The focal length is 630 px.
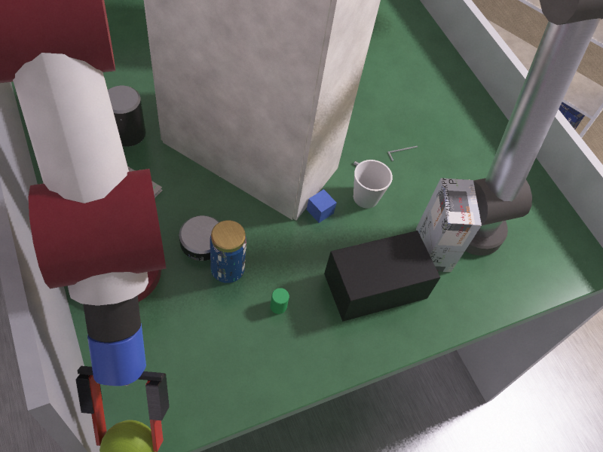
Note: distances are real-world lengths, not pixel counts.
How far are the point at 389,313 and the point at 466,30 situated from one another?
76.1 centimetres

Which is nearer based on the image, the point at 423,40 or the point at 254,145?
the point at 254,145

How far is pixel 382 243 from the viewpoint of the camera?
115.8 centimetres

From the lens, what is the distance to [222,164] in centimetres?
126.6

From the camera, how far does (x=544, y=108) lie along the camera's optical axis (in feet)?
3.259

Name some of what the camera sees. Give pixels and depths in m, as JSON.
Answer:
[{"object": "cube", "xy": [321, 206], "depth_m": 1.247}, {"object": "box", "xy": [381, 275], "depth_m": 1.122}, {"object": "cylinder", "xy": [279, 300], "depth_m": 1.122}]

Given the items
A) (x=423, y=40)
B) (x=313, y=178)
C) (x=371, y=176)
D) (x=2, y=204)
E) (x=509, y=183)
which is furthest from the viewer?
(x=423, y=40)

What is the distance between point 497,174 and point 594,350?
126.0 cm

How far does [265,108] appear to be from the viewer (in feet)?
3.476

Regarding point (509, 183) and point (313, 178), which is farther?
point (313, 178)

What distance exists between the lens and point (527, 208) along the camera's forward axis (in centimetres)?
117.6

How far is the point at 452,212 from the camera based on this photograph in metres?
1.106

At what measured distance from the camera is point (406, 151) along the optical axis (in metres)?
1.396

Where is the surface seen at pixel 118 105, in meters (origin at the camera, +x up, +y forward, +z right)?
(0.236, 1.237, -0.356)

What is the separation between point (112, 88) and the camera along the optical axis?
125.8 cm

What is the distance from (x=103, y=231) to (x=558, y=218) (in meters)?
1.037

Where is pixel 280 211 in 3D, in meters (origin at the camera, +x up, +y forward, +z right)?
(0.029, 1.272, -0.043)

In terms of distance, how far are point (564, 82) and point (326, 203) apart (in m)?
0.487
